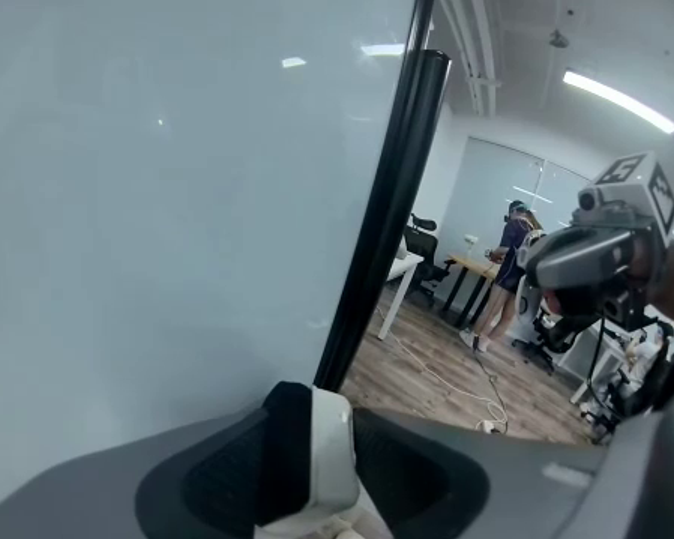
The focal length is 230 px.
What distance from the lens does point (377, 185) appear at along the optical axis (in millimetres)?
133

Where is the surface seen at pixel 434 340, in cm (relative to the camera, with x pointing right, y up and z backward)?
(93.2, -64.3, -201.7)

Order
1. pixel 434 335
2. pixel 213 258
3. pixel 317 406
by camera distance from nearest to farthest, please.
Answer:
pixel 213 258 < pixel 317 406 < pixel 434 335

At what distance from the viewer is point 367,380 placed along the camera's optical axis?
1347mm

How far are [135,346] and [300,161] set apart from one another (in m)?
0.086

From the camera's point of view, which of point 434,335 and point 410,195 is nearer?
point 410,195

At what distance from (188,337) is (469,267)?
106.01 inches

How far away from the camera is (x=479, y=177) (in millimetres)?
2595

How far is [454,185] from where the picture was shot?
2.745m

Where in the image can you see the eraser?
(329, 449)

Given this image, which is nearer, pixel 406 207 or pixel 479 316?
pixel 406 207

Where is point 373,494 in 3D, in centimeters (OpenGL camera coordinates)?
(1.8, -8.8, -6.5)

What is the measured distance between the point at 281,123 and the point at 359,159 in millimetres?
51

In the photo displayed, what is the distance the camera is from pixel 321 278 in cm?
12.6

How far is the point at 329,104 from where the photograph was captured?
8.0 cm

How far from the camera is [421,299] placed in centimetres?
277.8

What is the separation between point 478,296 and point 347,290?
2791mm

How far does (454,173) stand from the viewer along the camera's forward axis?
2.720m
